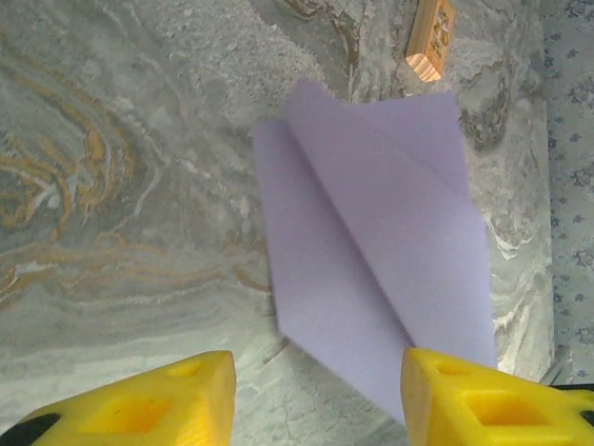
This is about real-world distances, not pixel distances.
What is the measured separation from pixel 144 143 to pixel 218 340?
0.088m

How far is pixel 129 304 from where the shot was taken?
0.155m

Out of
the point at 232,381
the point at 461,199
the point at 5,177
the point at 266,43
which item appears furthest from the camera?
the point at 266,43

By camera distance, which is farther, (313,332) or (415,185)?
(313,332)

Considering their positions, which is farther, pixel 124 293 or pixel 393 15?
pixel 393 15

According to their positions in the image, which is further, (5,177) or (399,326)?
(399,326)

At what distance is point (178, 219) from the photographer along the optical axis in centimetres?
16.8

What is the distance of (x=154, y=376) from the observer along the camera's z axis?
77 mm

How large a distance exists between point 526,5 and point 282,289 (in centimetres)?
45.9

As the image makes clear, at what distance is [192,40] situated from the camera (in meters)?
0.170

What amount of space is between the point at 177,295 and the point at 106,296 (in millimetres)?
27

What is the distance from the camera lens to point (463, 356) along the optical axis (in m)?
0.183

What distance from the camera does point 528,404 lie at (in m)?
0.066

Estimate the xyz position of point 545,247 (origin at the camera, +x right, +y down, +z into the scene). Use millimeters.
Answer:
(312, 30, 507)

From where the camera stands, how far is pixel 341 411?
0.787 ft

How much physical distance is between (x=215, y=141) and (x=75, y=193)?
6.0 cm

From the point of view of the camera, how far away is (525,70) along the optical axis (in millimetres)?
450

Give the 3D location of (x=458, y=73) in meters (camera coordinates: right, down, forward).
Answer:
(0.135, -0.125, 0.337)

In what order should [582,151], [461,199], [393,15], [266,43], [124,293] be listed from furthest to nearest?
1. [582,151]
2. [393,15]
3. [266,43]
4. [461,199]
5. [124,293]

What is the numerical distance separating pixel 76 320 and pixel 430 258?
13.8 cm

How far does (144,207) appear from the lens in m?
0.158

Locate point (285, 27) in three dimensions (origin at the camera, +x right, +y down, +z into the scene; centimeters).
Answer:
(-0.5, -9.8, 20.5)

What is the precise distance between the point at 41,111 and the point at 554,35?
638 millimetres
